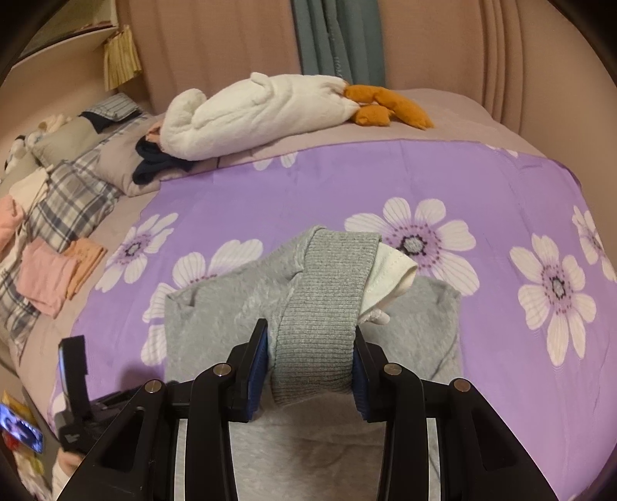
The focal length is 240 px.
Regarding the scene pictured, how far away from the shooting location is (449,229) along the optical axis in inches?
13.81

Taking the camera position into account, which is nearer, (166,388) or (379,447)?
(166,388)

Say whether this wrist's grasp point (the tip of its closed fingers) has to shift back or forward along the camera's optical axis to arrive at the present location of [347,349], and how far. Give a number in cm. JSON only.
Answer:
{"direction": "back", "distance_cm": 3.2}

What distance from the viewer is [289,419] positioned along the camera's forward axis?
0.669 feet

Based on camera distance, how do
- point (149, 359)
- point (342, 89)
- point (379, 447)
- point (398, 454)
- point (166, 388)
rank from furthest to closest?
point (342, 89)
point (149, 359)
point (379, 447)
point (166, 388)
point (398, 454)

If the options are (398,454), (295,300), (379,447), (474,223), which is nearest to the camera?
(398,454)

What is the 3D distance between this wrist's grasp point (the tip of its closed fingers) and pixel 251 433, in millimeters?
164

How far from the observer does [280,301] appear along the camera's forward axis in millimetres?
116

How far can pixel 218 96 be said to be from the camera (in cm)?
48.3

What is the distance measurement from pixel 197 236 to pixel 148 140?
0.402 metres

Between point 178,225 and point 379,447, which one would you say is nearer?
point 379,447

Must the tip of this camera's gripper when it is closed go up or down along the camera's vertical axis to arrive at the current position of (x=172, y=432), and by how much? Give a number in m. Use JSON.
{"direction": "down", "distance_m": 0.022}

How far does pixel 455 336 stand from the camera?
206 millimetres

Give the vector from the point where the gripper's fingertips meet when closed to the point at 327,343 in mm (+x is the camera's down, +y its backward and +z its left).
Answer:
(-2, 29, -8)

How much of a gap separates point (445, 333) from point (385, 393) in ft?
0.610

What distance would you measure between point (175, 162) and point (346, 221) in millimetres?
533

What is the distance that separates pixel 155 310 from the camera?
324 mm

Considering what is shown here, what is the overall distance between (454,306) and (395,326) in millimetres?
72

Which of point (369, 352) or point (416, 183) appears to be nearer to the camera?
point (369, 352)

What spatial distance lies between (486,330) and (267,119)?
58.7cm

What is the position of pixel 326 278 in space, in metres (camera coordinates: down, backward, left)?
(0.007, -0.115, -0.009)

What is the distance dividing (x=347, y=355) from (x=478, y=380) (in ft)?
0.716

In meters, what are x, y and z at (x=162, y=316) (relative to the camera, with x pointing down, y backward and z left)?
(0.080, -0.315, 0.227)

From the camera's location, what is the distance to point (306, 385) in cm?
9.8

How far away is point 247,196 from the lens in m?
0.498

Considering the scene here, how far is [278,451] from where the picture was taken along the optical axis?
181 mm

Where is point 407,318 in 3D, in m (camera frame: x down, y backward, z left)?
(0.062, -0.253, -0.115)
